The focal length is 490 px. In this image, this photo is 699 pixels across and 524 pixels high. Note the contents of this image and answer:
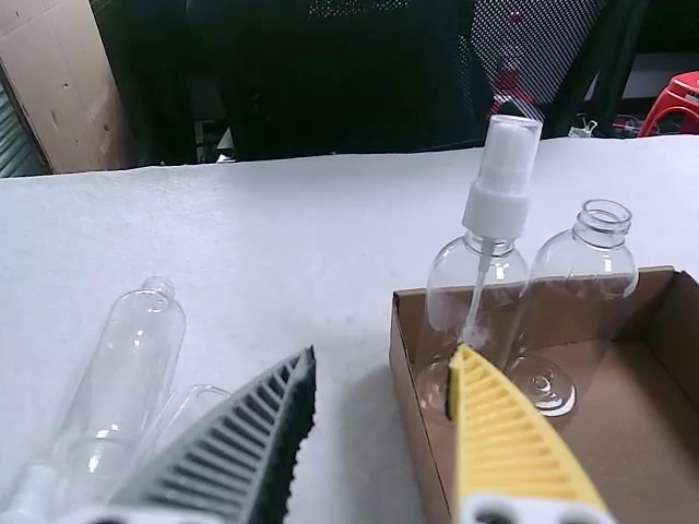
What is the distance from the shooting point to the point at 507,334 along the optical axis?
22.3cm

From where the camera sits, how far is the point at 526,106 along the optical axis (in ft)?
1.963

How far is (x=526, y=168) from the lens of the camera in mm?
174

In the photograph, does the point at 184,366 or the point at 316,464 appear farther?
the point at 184,366

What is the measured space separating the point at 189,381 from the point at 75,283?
0.127 m

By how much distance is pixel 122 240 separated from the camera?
1.217ft

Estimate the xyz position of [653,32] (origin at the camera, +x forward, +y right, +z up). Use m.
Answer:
(1.830, 1.125, 0.861)

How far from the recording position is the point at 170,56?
1.563m

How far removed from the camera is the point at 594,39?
534 mm

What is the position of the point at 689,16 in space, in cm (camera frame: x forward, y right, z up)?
(178.7, 123.9, 90.4)

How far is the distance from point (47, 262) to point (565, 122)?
58.1 cm

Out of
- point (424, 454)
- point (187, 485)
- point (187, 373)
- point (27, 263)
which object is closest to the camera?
point (187, 485)

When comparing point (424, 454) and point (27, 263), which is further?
point (27, 263)

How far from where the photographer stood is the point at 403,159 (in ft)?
1.541

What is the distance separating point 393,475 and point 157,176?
1.112ft

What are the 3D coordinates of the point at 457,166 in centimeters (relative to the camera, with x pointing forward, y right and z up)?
(45.8, 9.8, 9.0)

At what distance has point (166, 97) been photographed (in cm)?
160.1

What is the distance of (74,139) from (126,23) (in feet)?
1.759

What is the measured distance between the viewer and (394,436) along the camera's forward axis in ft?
0.802

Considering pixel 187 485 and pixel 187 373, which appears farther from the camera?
pixel 187 373

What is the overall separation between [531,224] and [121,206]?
330 mm

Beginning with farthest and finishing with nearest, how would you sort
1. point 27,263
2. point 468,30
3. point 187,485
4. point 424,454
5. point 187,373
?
point 468,30 > point 27,263 > point 187,373 > point 424,454 > point 187,485
